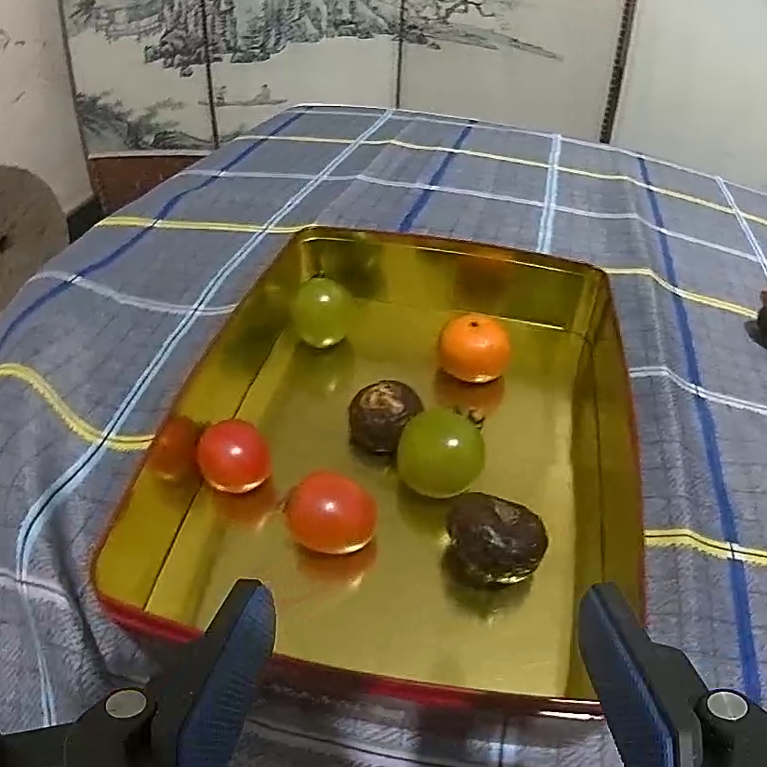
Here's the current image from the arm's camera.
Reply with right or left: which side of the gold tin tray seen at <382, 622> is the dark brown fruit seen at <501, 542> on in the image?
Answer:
Right
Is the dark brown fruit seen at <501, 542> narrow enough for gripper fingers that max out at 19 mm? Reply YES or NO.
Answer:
NO
